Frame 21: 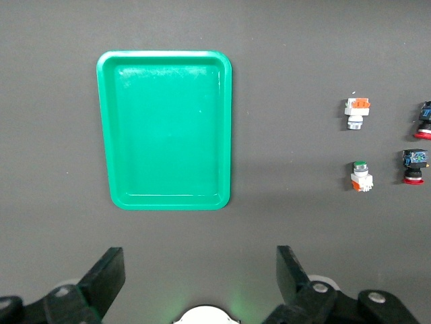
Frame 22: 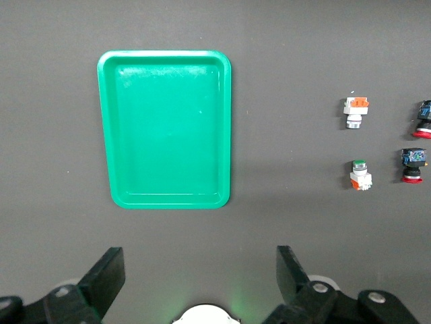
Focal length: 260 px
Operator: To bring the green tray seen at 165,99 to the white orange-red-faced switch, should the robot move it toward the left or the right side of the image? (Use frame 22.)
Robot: right
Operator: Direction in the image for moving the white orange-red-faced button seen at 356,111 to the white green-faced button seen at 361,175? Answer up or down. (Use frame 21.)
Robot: down
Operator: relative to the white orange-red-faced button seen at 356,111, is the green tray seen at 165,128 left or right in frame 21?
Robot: left
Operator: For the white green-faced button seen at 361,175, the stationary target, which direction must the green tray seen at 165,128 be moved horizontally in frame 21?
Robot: right
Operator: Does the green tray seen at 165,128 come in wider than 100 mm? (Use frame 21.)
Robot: yep
